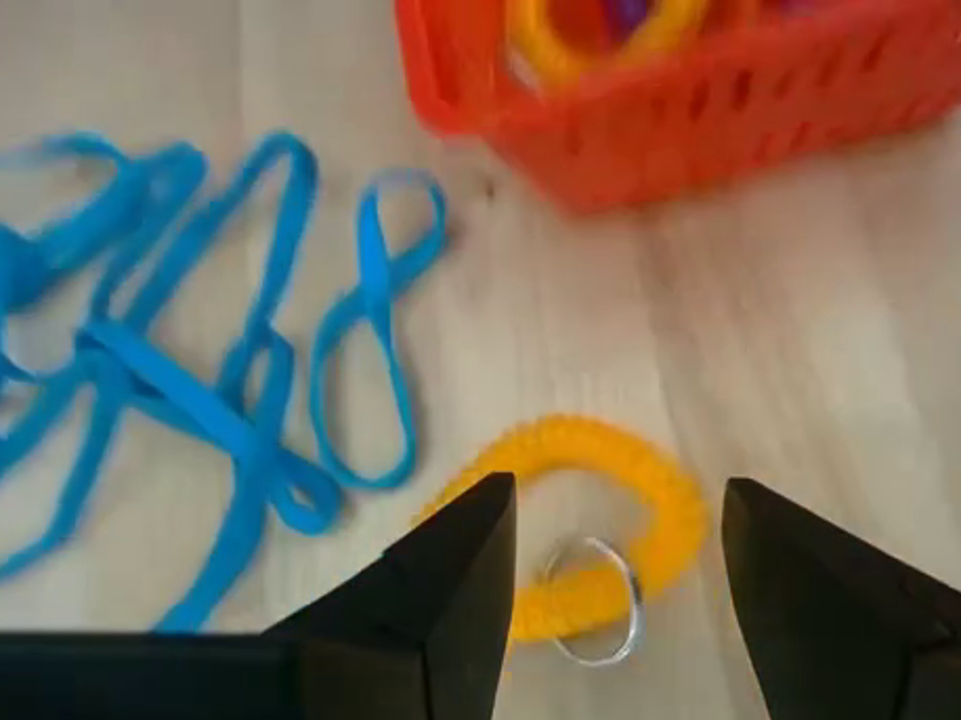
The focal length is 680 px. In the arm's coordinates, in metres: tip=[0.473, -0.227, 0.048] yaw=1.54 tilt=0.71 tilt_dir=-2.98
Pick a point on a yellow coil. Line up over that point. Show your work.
Yellow coil: pixel (578, 527)
Spot straight below the gripper: (630, 534)
Gap right in the picture ≈ -0.012 m
Gap up in the picture ≈ 0.002 m
Picture right, in the arm's axes = (cos(yaw), sin(yaw)) = (cos(1.54), sin(1.54)) = (0.031, 1.000)
Picture up, in the arm's axes = (-sin(yaw), cos(yaw)) = (-1.000, 0.031)
Move = gap right × picture right + gap up × picture up = -0.012 × (0.031, 1.000) + 0.002 × (-1.000, 0.031) = (-0.002, -0.012) m
New position = tip + move = (0.473, -0.227) + (-0.002, -0.012) = (0.471, -0.239) m
Length of the move = √((-0.002)² + (-0.012)²) = 0.012 m
Already lined up (within 0.02 m)? 0.012 < 0.02, so yes
